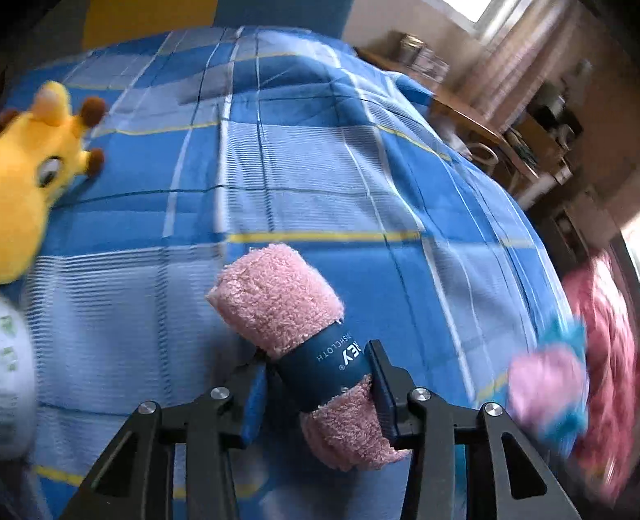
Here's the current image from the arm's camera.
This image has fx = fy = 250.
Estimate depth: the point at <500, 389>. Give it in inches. 6.7 inches.
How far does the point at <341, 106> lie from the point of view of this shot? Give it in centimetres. 26.9 centimetres.
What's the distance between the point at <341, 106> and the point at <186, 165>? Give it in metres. 0.195 metres.
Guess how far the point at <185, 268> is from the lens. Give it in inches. 5.6 inches.
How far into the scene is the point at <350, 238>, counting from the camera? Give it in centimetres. 19.8 centimetres.
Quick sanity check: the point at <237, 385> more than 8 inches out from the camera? No.
